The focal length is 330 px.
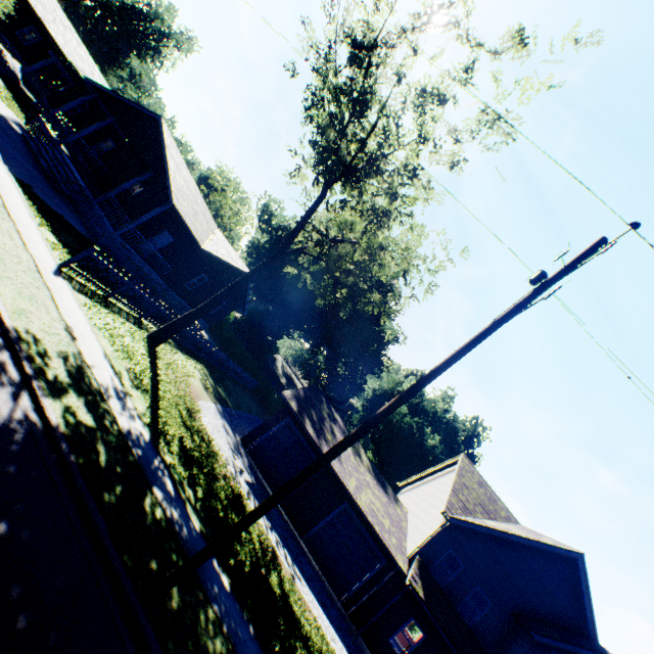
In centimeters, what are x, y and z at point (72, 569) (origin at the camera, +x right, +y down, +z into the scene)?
(-365, 347, 468)

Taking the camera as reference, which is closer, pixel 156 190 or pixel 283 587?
pixel 283 587

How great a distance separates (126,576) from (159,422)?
5.59m

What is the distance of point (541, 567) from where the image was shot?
1688 centimetres

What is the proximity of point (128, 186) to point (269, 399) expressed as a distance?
1090 inches

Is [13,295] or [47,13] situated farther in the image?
[47,13]

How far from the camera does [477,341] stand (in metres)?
7.05

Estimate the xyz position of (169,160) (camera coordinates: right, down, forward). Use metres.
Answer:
(-8.70, -9.15, 18.02)

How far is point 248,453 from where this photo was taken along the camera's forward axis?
60.6 feet

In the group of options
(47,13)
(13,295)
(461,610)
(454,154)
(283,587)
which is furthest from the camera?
(47,13)

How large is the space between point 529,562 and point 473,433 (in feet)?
141

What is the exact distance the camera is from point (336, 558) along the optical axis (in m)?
16.9

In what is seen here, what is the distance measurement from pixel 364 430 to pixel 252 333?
39071mm

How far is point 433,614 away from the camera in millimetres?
15172

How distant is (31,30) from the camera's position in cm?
3316

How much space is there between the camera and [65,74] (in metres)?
30.2

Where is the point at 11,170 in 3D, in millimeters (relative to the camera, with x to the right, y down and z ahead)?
(-12179, -6060, 12633)

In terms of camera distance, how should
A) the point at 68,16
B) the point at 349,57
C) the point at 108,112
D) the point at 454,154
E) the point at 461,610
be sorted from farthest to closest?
the point at 68,16, the point at 461,610, the point at 108,112, the point at 349,57, the point at 454,154

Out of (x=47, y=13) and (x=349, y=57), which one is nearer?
(x=349, y=57)

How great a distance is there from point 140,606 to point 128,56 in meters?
101

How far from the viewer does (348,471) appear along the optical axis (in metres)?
18.4

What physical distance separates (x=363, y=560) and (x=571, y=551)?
419 inches

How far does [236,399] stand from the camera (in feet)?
86.9
